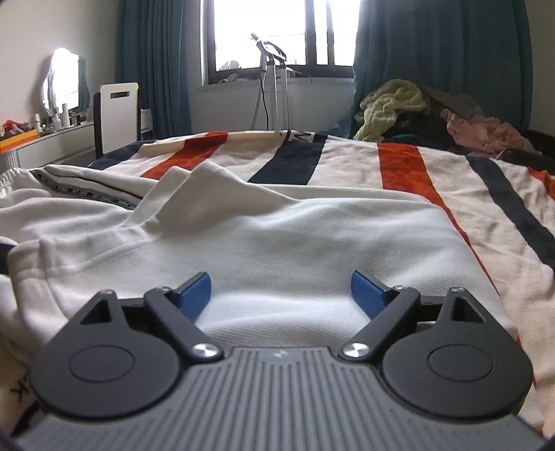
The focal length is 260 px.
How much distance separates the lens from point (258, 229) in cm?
18.0

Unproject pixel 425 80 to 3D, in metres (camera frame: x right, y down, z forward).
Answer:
(0.864, -0.836, 1.258)

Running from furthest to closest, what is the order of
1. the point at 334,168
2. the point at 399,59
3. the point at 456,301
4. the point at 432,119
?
the point at 399,59, the point at 432,119, the point at 334,168, the point at 456,301

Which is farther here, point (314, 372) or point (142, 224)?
point (142, 224)

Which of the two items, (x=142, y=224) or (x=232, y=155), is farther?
(x=232, y=155)

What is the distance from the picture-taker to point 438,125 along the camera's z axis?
1030 mm

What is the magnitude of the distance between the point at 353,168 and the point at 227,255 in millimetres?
330

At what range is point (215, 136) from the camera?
1.768 feet

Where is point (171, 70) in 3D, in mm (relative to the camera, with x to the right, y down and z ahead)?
(-836, -1090, 1572)

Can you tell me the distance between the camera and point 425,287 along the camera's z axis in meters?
0.115

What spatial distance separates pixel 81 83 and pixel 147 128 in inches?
28.03

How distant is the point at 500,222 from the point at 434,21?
160.6cm

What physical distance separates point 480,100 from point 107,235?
1.939m

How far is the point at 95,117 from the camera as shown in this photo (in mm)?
989

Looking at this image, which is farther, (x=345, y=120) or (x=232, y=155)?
(x=345, y=120)

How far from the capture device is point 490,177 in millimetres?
379

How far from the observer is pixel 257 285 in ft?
0.473

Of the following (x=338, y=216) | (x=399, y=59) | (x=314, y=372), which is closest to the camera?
(x=314, y=372)

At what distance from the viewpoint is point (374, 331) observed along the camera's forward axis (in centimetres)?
6.6

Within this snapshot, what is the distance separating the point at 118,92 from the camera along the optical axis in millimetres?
1067

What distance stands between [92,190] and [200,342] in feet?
1.167

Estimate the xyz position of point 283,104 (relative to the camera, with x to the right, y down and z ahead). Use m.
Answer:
(-0.001, -0.705, 1.516)

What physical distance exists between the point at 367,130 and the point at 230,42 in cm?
130.1
